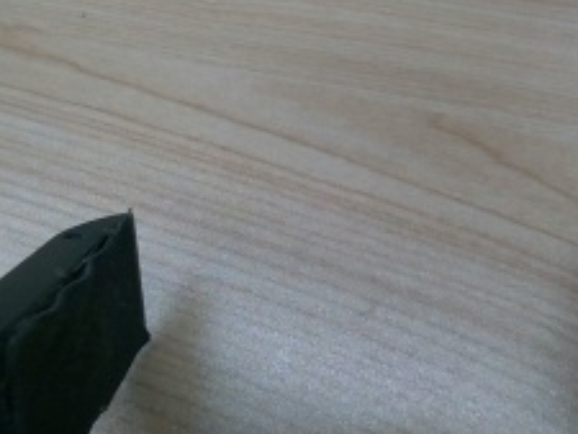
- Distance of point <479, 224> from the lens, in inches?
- about 4.2 inches
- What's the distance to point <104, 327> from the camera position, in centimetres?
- about 7.8 centimetres
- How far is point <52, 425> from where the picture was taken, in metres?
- about 0.067 metres
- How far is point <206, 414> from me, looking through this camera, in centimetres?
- about 9.9 centimetres
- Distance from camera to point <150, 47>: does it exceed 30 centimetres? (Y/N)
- N
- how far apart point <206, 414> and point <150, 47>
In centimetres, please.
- about 8.5 centimetres
